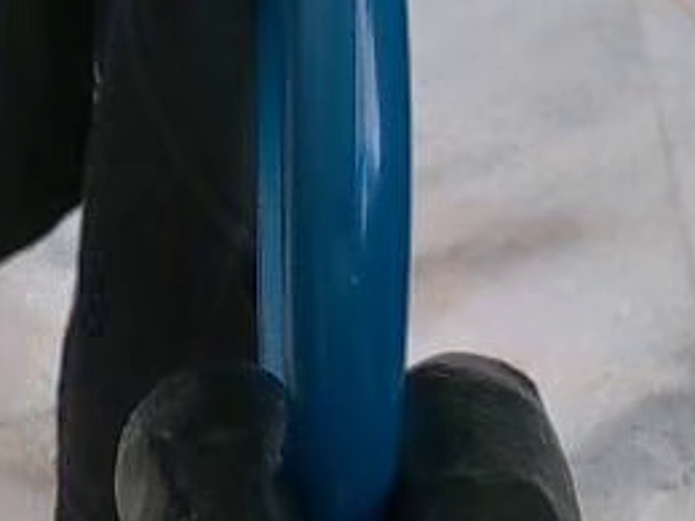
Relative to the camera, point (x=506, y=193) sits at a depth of 0.977 metres.
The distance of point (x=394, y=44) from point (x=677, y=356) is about 0.877 metres.
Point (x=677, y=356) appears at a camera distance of 0.912 metres.
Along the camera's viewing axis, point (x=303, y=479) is 0.076 metres out.
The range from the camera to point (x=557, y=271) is 0.943 metres.
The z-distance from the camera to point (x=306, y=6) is 0.083 metres.
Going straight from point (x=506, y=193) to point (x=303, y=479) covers 0.915 metres.
